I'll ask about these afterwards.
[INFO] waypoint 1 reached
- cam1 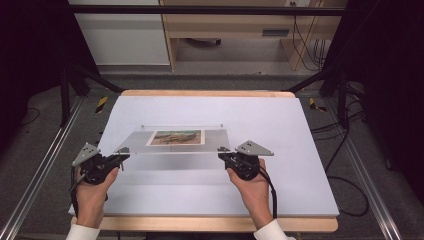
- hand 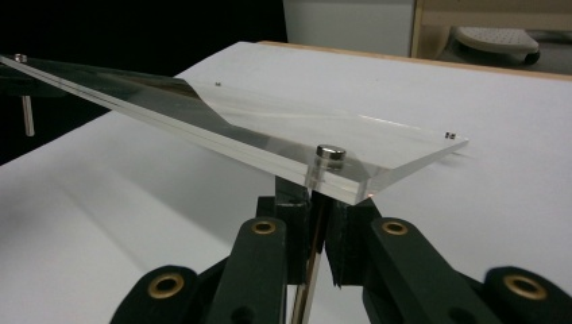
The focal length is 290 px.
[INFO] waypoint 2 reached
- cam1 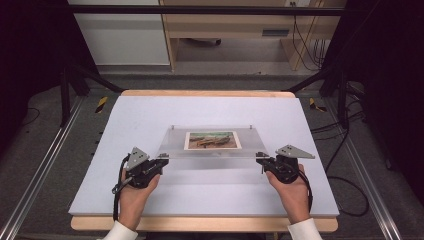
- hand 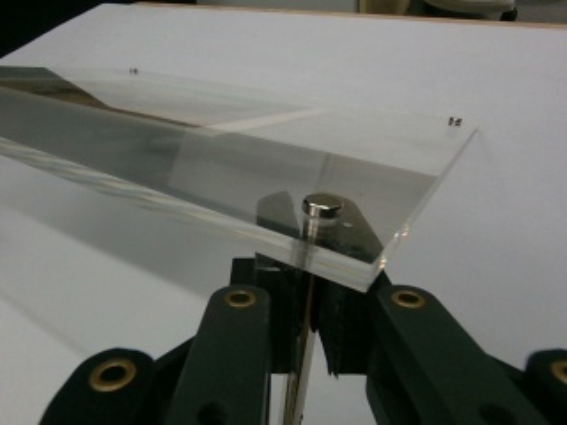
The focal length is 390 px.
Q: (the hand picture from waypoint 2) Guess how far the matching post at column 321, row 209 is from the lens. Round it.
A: Roughly 8 centimeters
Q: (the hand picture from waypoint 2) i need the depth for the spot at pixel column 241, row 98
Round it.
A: Roughly 33 centimeters
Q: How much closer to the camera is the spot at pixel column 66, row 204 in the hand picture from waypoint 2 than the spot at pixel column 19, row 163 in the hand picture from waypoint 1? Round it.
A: 11 centimeters
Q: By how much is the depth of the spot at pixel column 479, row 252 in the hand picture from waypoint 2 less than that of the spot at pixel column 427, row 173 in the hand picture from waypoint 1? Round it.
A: 5 centimeters
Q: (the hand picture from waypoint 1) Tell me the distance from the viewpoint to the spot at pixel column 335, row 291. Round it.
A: Roughly 19 centimeters
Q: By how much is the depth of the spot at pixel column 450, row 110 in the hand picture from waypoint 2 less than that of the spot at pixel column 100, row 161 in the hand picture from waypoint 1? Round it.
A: 7 centimeters
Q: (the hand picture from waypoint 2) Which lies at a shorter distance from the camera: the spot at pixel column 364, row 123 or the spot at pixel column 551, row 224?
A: The spot at pixel column 551, row 224
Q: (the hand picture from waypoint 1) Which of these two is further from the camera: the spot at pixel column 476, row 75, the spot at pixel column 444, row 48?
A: The spot at pixel column 444, row 48
